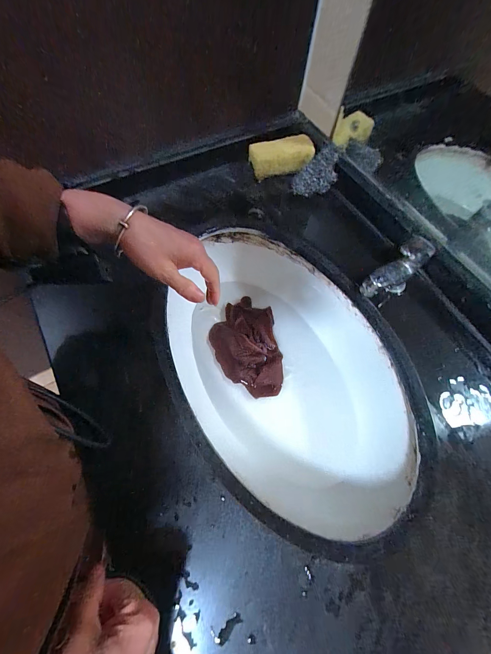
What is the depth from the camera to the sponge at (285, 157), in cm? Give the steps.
Edges: (249, 163), (315, 149)
Actual size across the line of sight: about 13.7 cm
Size in pixels = sqrt((315 - 249)^2 + (163 - 149)^2) = 67 px
Focal length: about 270 px
Distance = focal length * actual size / size in pixels = 270 * 13.7 / 67 = 55.2 cm
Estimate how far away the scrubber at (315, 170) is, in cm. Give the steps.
Edges: (339, 150), (294, 195)
Actual size across the line of sight: about 12.0 cm
Size in pixels = sqrt((339 - 294)^2 + (195 - 150)^2) = 64 px
Distance = focal length * actual size / size in pixels = 270 * 12.0 / 64 = 50.6 cm
